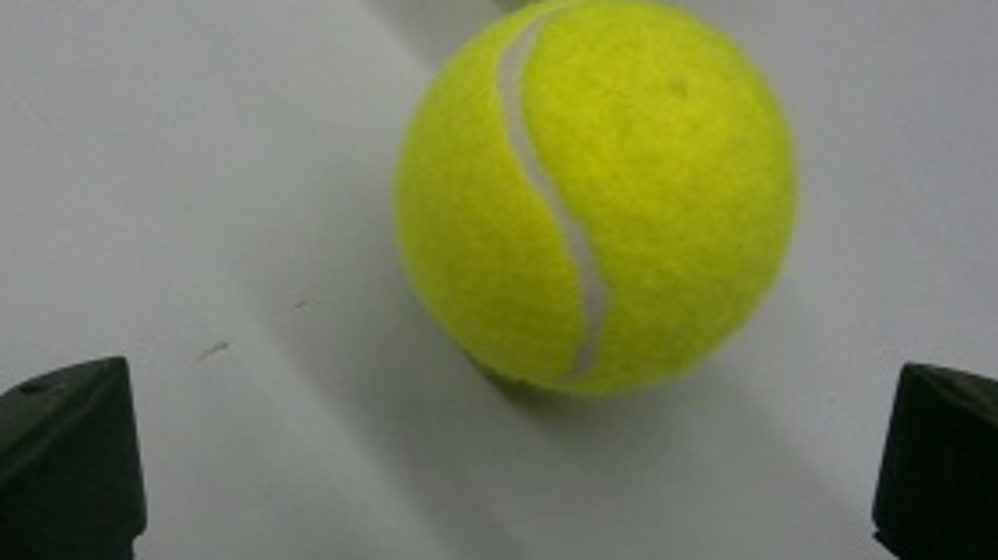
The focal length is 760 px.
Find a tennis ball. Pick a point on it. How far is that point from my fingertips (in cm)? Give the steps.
Where the fingertips would meet: at (503, 383), depth: about 11.2 cm
Tennis ball: at (597, 187), depth: about 10.1 cm
Ahead = object depth - fingertip depth = 10.1 - 11.2 = -1.1 cm
Right of the fingertips: about 1.2 cm
Down from the fingertips: about -2.7 cm
Distance = sqrt(ahead^2 + right^2 + down^2) = sqrt((-1.1)^2 + 1.2^2 + (-2.7)^2) = 3.2 cm
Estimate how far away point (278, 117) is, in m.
0.168
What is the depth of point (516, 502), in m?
0.146
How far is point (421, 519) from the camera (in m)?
0.142
